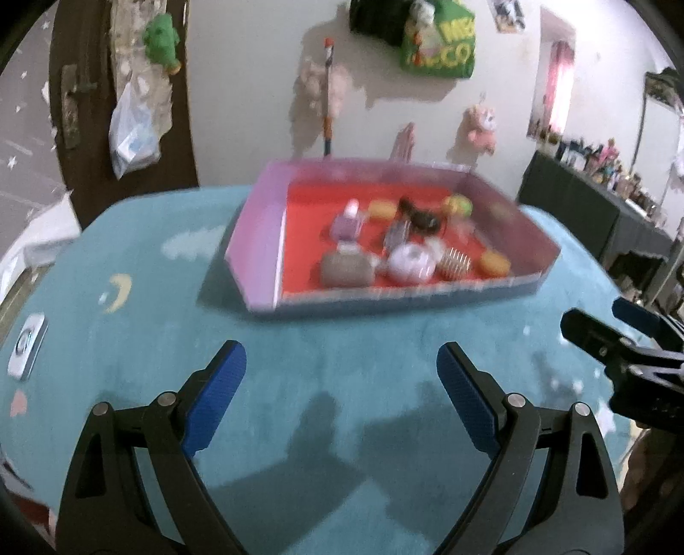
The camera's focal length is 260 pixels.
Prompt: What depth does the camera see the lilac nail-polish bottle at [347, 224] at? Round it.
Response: Roughly 30 centimetres from the viewpoint.

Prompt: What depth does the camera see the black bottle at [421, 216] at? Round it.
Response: Roughly 33 centimetres from the viewpoint.

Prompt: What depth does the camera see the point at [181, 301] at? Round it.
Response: Roughly 22 centimetres from the viewpoint.

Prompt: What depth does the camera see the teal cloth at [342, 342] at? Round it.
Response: Roughly 20 centimetres from the viewpoint.

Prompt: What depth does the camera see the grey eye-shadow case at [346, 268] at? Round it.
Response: Roughly 24 centimetres from the viewpoint.

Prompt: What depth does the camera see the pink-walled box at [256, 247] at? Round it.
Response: Roughly 24 centimetres from the viewpoint.

